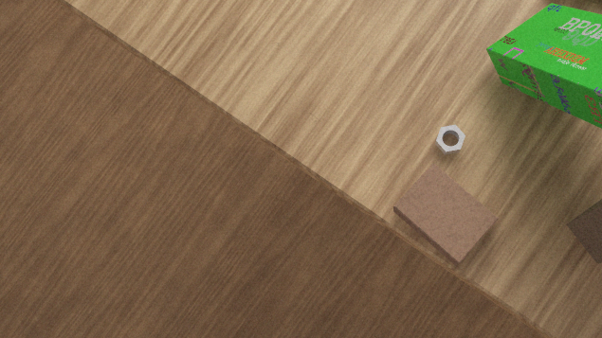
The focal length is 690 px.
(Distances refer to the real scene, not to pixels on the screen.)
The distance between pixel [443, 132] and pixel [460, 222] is 0.073 meters.
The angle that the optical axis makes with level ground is 76°.
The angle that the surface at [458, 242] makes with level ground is 0°.
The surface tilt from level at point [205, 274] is 0°.
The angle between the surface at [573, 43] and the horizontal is 50°.
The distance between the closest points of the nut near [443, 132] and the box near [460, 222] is 0.015 meters.
